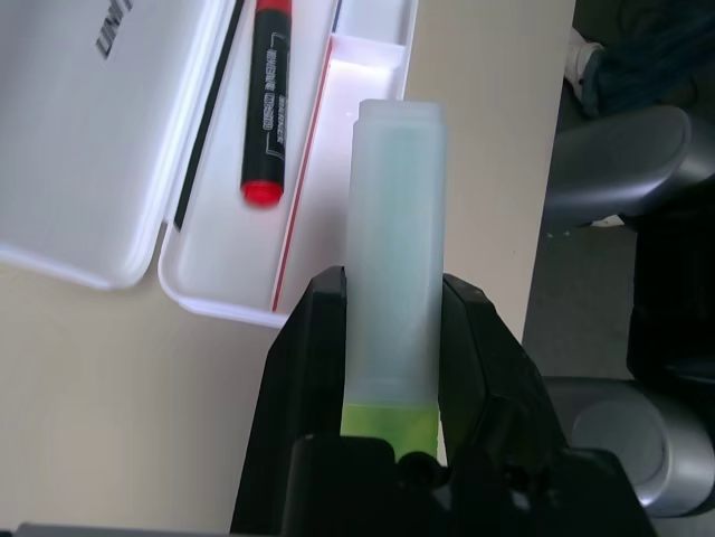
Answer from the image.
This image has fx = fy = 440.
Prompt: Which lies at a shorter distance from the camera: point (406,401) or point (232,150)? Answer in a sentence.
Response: Point (406,401) is nearer the lens.

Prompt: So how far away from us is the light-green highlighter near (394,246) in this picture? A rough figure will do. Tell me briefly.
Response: 104 mm or so.

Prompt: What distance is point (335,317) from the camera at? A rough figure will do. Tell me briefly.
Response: Approximately 93 mm.

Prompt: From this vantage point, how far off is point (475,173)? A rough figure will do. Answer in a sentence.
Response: It's 206 mm away.

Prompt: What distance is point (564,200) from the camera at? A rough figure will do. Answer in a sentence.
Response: The camera is 401 mm from point (564,200).

